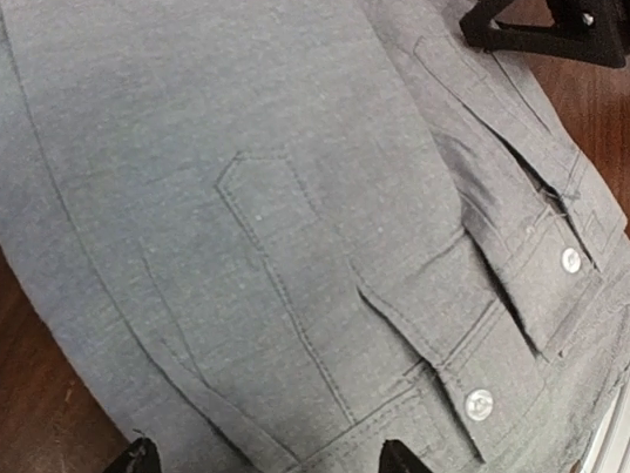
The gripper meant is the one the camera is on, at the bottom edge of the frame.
Along the gripper's forward direction, how far do the fingertips have left to the cloth located at (231, 198)? Report lengths in millimeters. Digits only.
64

need the TCP aimed at the buttoned cuff located at (551, 283), camera frame up or down?
up

How much higher or lower than the tool line is the cloth located at (231, 198), as seen by the wrist camera? Report lengths in millimeters. Digits only. Positive means up.
51

